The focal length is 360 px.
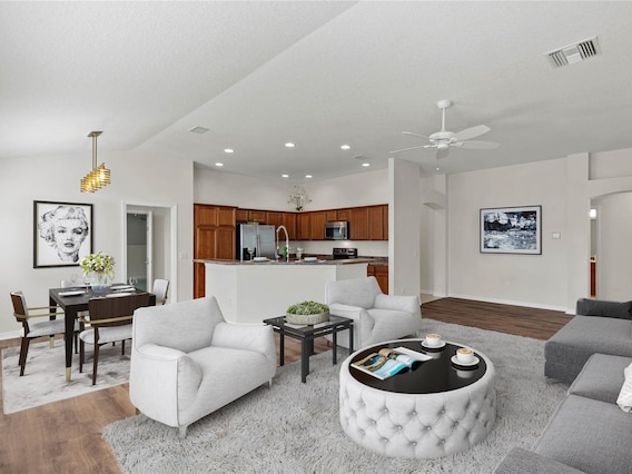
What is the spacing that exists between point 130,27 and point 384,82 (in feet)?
6.89

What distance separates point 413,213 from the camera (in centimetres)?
696

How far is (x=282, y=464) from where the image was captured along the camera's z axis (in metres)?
2.12

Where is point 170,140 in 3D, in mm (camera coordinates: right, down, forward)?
(-2165, -1441, 5477)

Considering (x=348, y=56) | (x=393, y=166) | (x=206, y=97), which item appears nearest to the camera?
(x=348, y=56)

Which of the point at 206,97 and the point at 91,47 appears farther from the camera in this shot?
the point at 206,97

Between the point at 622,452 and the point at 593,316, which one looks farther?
the point at 593,316

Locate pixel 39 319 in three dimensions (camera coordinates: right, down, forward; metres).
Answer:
(-3.84, 1.15, 5.17)

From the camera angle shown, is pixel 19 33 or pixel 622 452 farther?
pixel 19 33

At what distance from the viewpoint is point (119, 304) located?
3.55 meters

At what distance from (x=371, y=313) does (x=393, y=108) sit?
2.39m

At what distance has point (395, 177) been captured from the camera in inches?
256

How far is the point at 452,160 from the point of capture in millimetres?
6673

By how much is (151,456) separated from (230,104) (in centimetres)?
329

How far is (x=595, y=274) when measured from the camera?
23.0 feet

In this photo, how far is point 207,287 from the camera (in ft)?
20.5

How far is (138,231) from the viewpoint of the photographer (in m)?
6.84

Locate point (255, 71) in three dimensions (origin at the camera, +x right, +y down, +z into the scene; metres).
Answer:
(-0.53, -1.46, 3.19)

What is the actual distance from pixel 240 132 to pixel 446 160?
12.6ft

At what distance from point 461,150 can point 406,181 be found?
119cm

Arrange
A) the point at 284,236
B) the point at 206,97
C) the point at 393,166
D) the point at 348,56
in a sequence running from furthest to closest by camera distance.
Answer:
the point at 284,236
the point at 393,166
the point at 206,97
the point at 348,56

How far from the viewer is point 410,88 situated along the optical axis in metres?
3.45

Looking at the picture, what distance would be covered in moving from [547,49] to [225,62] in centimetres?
254
